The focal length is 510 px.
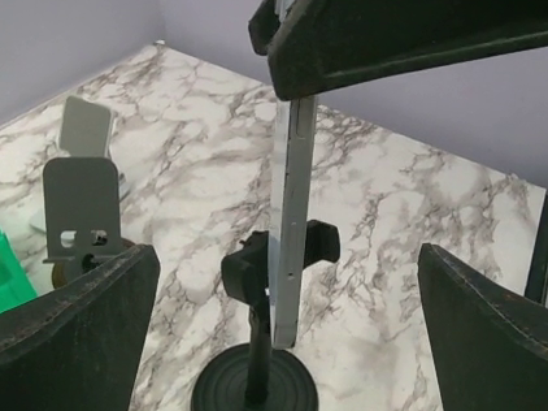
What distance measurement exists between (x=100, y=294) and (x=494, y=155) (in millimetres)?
758

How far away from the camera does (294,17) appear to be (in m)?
0.123

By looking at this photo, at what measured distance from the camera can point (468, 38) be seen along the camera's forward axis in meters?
0.122

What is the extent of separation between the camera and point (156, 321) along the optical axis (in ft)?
1.696

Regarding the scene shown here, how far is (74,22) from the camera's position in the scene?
77.6 centimetres

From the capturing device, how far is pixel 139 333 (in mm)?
134

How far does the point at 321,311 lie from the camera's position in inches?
21.19

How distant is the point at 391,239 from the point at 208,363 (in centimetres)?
27.1

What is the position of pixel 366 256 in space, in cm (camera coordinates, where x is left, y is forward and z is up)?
(-11.0, 59.8, -6.0)

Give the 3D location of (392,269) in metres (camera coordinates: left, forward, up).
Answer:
(-0.139, 0.588, -0.075)

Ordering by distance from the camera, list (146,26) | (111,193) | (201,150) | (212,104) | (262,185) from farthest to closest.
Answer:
(146,26) → (212,104) → (201,150) → (262,185) → (111,193)

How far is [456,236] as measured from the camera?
635 millimetres

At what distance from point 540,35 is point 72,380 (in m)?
0.126

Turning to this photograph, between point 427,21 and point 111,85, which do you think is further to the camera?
point 111,85

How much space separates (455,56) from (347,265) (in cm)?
47.8

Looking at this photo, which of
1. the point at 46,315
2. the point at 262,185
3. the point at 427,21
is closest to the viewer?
the point at 46,315

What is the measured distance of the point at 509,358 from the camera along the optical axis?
0.079m

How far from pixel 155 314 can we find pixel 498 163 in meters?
0.554

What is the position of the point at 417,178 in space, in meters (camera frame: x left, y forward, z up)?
(-0.204, 0.711, 0.038)

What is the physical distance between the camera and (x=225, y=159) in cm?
71.0

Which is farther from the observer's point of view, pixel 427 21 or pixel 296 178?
pixel 296 178

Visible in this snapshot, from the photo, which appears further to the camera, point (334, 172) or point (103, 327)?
point (334, 172)

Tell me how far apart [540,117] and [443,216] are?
0.213 metres
